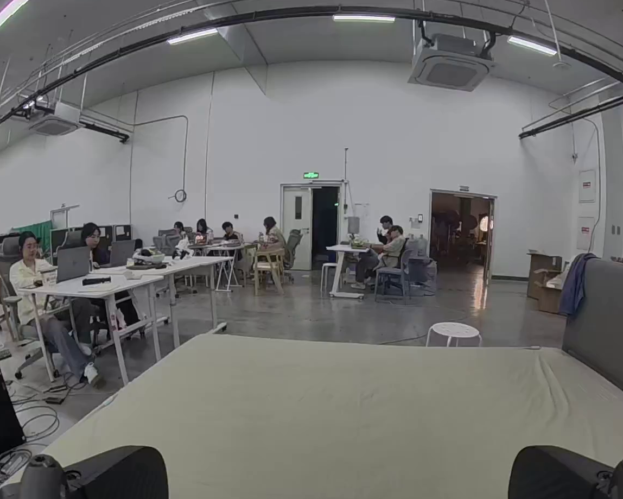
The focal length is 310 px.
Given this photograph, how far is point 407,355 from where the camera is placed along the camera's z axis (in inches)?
50.97

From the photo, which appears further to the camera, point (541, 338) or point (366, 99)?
point (366, 99)

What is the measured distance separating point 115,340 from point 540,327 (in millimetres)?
4423

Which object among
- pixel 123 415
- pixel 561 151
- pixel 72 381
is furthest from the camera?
pixel 561 151

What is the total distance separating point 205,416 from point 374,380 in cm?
61.8

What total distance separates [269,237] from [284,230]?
5.795 ft

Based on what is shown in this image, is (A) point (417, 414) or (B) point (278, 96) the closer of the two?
(A) point (417, 414)

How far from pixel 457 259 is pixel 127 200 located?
906.8 cm

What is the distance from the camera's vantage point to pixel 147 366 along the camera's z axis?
215.6 centimetres

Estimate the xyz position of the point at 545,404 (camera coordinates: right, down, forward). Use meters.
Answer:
(0.810, 0.508, 0.763)

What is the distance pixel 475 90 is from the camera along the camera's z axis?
6489 millimetres

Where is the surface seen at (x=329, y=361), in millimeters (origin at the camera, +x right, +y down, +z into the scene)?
(71, 471, 1236)

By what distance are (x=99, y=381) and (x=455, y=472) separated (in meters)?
2.34

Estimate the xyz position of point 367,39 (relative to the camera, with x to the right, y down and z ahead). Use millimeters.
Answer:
(1110, -4684, 5821)

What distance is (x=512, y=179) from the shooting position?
6504mm

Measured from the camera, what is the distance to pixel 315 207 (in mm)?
7326

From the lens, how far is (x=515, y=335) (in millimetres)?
2966

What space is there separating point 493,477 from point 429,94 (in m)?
7.95

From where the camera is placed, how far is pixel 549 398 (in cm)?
79.2

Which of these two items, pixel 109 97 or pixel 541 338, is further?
pixel 109 97

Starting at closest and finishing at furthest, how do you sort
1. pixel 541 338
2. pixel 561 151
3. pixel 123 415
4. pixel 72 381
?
pixel 123 415
pixel 72 381
pixel 541 338
pixel 561 151

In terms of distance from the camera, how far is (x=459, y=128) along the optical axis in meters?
6.64

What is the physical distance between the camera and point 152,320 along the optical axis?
5.810ft
